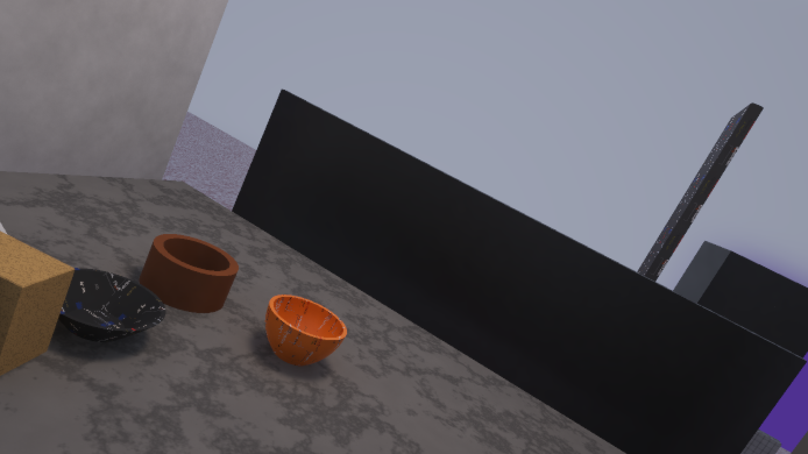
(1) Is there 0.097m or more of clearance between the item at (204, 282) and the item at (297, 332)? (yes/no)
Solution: no
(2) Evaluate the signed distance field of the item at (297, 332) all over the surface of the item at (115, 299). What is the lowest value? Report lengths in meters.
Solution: 0.105
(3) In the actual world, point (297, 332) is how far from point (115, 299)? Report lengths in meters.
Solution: 0.177
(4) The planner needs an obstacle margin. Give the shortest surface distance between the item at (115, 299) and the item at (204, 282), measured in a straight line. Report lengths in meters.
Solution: 0.044
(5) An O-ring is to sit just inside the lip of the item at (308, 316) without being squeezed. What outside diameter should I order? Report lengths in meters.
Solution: 0.083
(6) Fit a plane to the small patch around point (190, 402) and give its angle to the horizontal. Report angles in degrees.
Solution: 0
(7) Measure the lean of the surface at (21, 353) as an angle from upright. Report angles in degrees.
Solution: 0
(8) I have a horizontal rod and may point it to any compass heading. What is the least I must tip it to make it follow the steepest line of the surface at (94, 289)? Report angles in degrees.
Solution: 47
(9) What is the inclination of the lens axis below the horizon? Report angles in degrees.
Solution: 11
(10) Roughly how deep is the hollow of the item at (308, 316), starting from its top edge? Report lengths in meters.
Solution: 0.048
